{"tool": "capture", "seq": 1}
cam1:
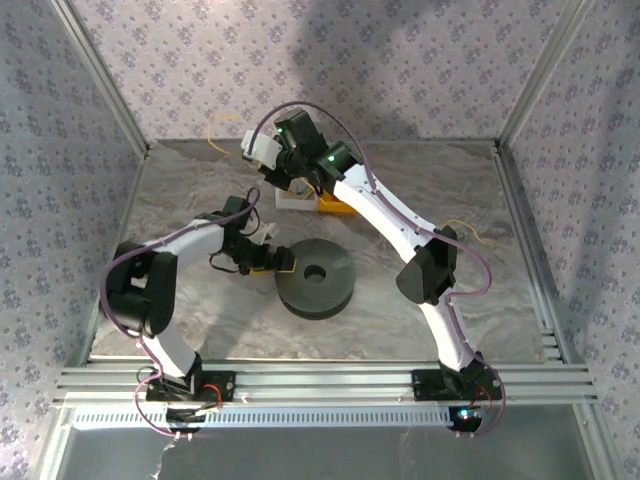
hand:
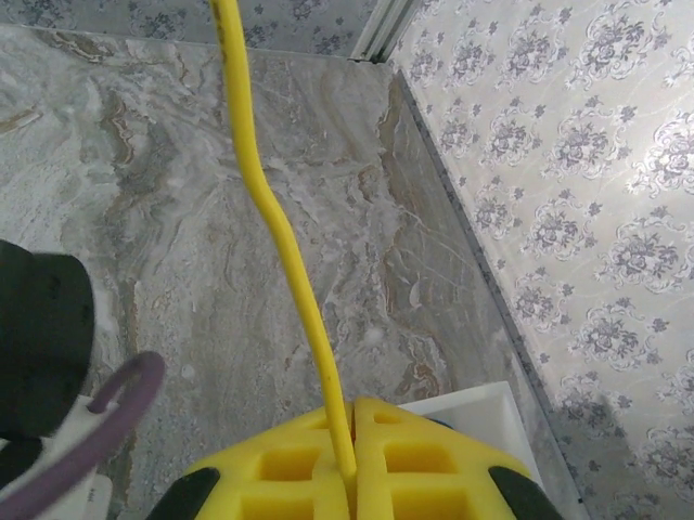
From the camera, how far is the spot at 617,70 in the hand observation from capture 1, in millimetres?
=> It's about 364 mm away.
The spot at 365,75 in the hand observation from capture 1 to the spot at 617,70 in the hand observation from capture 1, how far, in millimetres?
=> About 310 mm, straight-line.
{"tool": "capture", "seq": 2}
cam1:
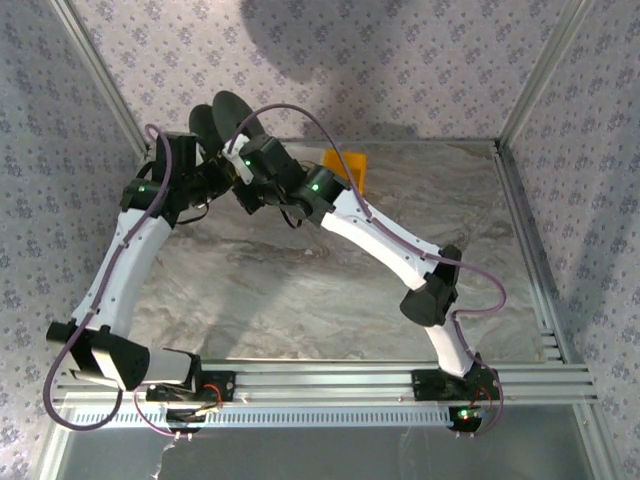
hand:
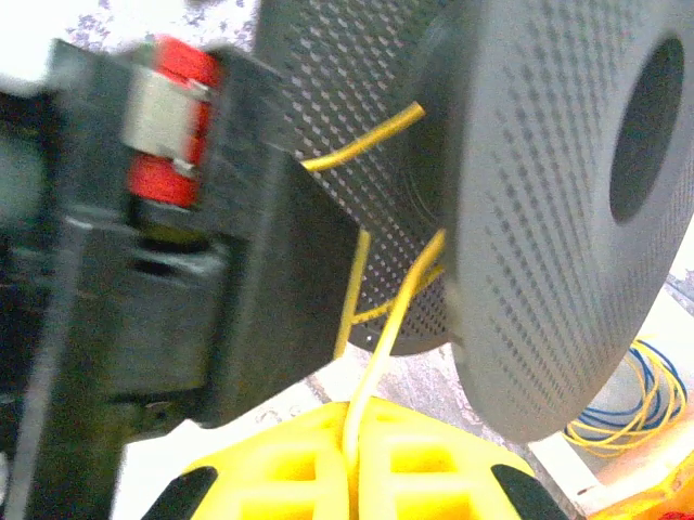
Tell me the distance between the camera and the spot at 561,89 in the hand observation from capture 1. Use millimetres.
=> 410 mm.
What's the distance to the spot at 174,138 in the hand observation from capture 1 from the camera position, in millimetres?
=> The spot at 174,138 in the hand observation from capture 1 sits about 418 mm away.
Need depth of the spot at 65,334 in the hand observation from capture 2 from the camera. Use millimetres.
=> About 41 mm from the camera.
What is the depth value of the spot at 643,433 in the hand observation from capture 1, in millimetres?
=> Approximately 388 mm.
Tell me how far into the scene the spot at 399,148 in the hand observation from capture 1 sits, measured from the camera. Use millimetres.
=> Close to 540 mm.
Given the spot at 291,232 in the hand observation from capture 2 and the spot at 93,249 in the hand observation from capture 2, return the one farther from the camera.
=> The spot at 291,232 in the hand observation from capture 2, I'd say.
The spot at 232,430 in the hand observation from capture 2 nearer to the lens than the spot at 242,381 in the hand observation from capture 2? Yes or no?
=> No
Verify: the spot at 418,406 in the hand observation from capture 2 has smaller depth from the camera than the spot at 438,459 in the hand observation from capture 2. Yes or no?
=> No
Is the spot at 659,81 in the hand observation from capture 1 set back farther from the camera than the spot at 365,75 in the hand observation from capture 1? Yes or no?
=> No
